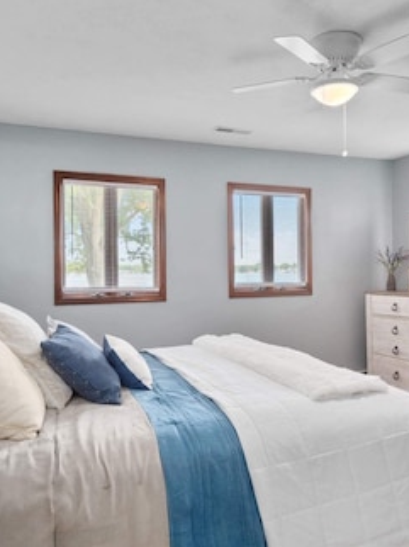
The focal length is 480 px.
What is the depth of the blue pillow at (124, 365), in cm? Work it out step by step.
Edge pixels: (110, 334), (141, 390)
Real size ≈ 29.5 cm
Apparent size = sqrt((141 - 110)^2 + (390 - 334)^2) = 64 px
Depth = focal length * real size / apparent size = 480 * 29.5 / 64 = 221.2 cm
